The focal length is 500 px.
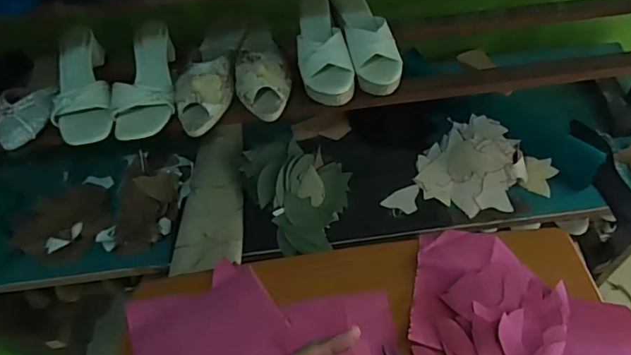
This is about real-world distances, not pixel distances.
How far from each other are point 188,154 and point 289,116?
0.23 m

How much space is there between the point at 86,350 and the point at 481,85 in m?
1.25

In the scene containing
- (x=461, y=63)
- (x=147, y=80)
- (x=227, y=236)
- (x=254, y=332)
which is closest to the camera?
(x=254, y=332)

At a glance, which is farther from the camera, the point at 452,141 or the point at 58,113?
the point at 452,141

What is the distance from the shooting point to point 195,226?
0.93 metres

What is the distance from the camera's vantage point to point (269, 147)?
970mm

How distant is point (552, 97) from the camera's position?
1.08 m

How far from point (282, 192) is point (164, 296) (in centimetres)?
27.6

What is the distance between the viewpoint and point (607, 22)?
1.15 meters

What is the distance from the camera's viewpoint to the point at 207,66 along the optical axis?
798 millimetres

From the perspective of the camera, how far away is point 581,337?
69.0 cm

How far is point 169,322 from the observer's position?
2.550ft

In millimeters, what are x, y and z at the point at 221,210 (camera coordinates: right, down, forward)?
(-171, 62, 940)

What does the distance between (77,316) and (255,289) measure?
797 mm

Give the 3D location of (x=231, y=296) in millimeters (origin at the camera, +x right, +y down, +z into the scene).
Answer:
(-129, 186, 796)

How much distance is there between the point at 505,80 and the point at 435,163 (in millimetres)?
295

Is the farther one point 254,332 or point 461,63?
point 461,63

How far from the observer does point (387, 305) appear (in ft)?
2.46

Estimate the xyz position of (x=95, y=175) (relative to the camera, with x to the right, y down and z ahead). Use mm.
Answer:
(-455, -4, 1084)

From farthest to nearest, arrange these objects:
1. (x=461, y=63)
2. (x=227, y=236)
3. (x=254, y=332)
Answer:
(x=461, y=63) → (x=227, y=236) → (x=254, y=332)

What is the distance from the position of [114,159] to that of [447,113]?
2.425ft

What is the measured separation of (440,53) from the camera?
3.862ft

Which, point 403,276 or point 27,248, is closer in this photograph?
point 403,276
